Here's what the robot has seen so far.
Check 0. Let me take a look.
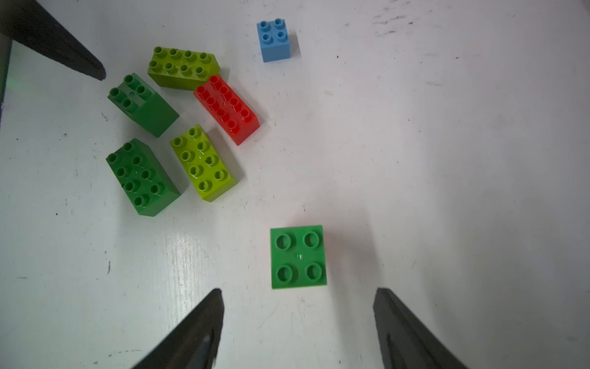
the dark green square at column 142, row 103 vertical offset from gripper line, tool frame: Up 6.4 centimeters
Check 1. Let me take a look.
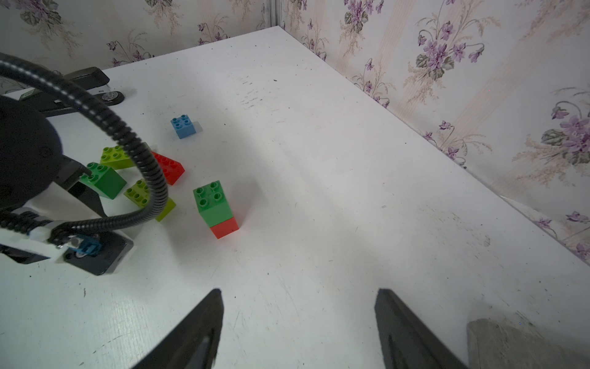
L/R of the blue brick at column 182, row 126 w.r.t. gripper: Left
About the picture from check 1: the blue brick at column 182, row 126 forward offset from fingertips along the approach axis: 32.4 centimeters
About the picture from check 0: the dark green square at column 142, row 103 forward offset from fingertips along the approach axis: 13.4 centimeters
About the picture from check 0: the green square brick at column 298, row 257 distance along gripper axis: 2.7 centimeters
